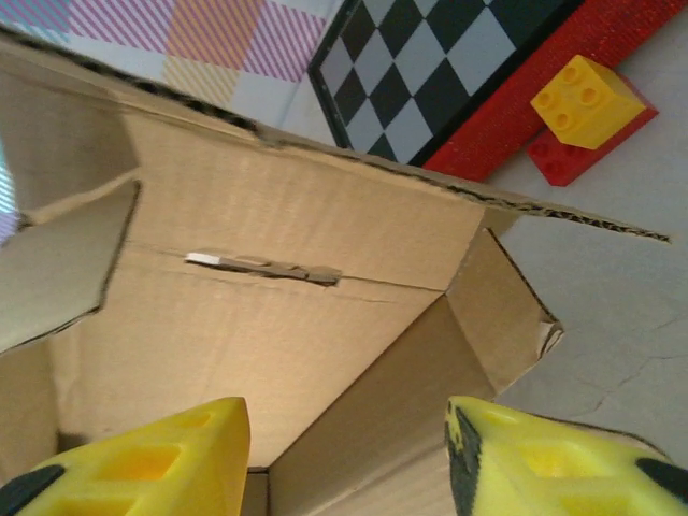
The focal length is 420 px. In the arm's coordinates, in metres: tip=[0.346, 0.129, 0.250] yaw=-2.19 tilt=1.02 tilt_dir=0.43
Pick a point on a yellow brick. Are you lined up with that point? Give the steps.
Yellow brick: at (586, 102)
Spot straight below the gripper: (547, 360)
Error right in the picture ≈ -0.029 m (measured in the arm's xy plane; from this camera angle, the point appears right of the landing spot)
Error up in the picture ≈ 0.110 m
Picture right, in the arm's axes = (cos(yaw), sin(yaw)) = (cos(-2.19), sin(-2.19)) = (-0.580, -0.814)
Picture up, in the arm's axes = (-sin(yaw), cos(yaw)) = (0.814, -0.580)
Move = error right * picture right + error up * picture up = -0.029 * (-0.580, -0.814) + 0.110 * (0.814, -0.580) = (0.106, -0.040) m
Target = tip + move = (0.346, 0.129) + (0.106, -0.040) = (0.452, 0.089) m
Distance to move = sqrt(0.106^2 + (-0.040)^2) = 0.113 m
Lined up (within 0.02 m)? 0.113 >= 0.02, so no
